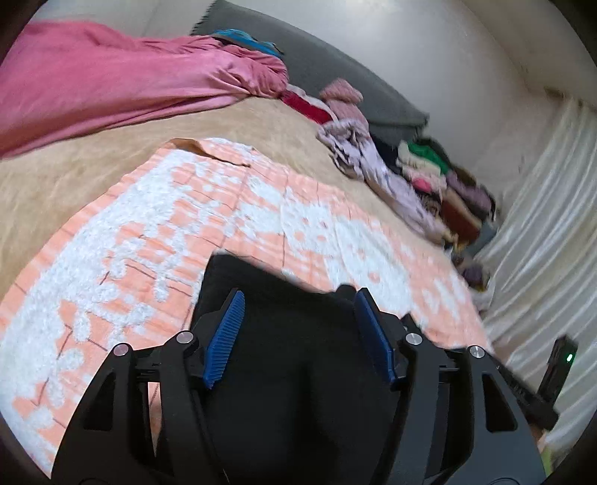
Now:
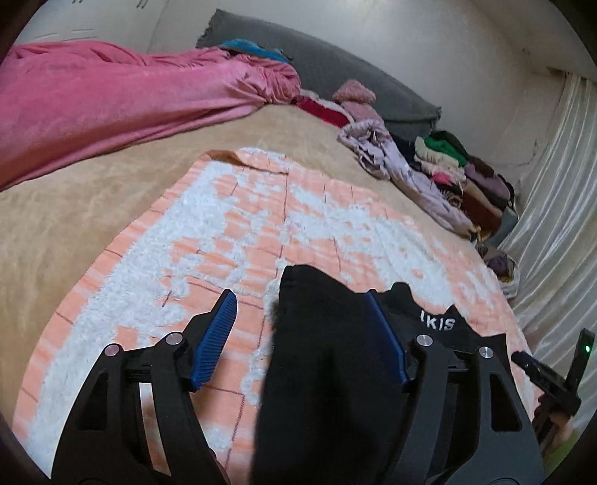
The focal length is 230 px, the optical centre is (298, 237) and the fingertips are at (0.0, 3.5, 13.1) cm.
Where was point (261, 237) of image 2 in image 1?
[206, 226]
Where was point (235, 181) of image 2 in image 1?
[193, 170]
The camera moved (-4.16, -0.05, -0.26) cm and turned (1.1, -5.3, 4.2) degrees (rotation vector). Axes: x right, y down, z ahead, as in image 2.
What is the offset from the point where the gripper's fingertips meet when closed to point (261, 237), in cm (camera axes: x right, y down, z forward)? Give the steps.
Match in image 1: (206, 226)
Lens distortion: too large to triangulate
Estimated depth ≈ 26.2 cm
Right of the camera = (x − centre x) × depth ÷ focal length = (261 − 298) × 26.2 ÷ 230 = -4.2 cm
Down from the camera = (y − centre y) × depth ÷ focal length = (237 − 237) × 26.2 ÷ 230 = 0.0 cm
From the fingertips = (right, down, depth) − fingertips = (-4.2, 0.0, 26.2) − (0.0, 3.5, 13.1) = (-4.2, -3.5, 13.1) cm
Is that point where the fingertips would close? no
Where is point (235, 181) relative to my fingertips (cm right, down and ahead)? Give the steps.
Match in image 1: (193, 170)
Lens distortion: too large to triangulate
Estimated depth ≈ 33.0 cm
Right of the camera ≈ -9.4 cm
Down from the camera ≈ -8.4 cm
From the fingertips = (right, down, depth) − fingertips = (-9.4, -8.4, 33.0) − (0.0, 3.5, 13.1) = (-9.4, -11.9, 19.9) cm
Is that point where the fingertips would close? no
